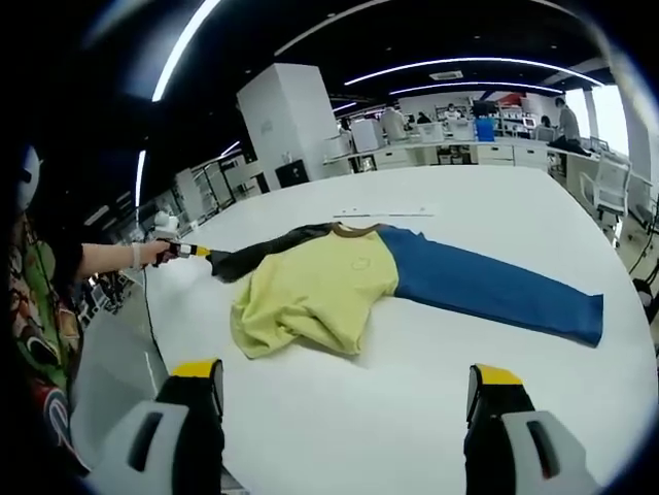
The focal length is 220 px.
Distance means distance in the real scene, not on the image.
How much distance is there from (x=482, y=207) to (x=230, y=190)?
6421 millimetres

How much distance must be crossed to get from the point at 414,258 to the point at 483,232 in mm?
158

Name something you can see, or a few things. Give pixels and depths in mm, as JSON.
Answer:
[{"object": "garment", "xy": [340, 284], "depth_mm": 326}]

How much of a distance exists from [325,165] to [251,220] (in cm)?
224.2

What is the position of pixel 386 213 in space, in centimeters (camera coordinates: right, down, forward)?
(11.2, -12.3, 53.3)

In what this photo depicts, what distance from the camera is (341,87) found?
4193 mm

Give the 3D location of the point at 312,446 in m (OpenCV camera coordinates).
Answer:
(-0.027, 0.165, 0.142)

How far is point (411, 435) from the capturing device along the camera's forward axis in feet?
0.429

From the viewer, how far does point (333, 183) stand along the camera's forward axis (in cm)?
110.8

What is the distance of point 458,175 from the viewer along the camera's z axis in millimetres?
688

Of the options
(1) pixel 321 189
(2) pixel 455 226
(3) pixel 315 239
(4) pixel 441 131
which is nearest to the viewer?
(2) pixel 455 226

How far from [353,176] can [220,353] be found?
3.500 feet

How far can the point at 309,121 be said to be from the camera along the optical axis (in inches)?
102.92

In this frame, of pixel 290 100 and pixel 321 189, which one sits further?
pixel 290 100

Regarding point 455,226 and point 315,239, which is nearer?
point 455,226

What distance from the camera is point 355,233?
0.455 metres

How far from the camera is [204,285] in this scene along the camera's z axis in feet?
1.636

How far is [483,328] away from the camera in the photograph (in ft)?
0.638
